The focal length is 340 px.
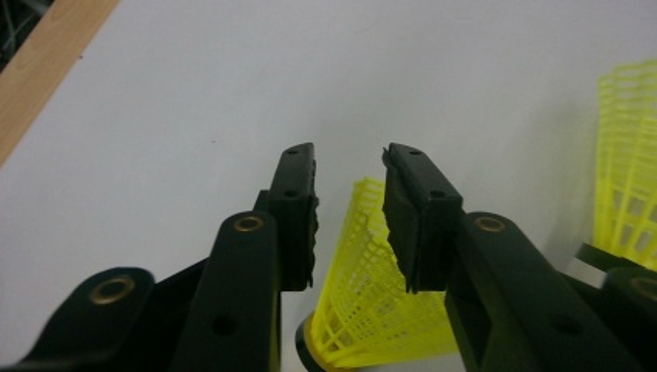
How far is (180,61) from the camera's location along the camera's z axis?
0.202 m

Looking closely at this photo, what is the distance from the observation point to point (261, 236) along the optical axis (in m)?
0.072

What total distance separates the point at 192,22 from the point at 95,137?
93mm

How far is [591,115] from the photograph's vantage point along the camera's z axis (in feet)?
0.457

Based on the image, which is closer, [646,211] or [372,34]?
[646,211]

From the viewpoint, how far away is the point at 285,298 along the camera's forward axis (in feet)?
0.507

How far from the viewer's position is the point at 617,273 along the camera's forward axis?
63mm

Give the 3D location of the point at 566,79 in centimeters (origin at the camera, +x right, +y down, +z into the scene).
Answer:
(10.3, -4.6, 14.5)

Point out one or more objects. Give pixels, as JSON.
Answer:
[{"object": "yellow shuttlecock", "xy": [372, 309]}]

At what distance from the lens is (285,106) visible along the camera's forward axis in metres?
0.177

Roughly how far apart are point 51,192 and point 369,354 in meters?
0.215

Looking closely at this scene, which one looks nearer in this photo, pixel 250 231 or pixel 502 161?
pixel 250 231

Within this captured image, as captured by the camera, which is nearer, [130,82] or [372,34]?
[372,34]

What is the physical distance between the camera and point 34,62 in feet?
0.863

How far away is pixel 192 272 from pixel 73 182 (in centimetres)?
18.3

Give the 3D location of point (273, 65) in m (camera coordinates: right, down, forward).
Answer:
(-0.030, -0.066, 0.185)

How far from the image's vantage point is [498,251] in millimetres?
67

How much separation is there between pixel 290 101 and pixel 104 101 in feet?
0.415
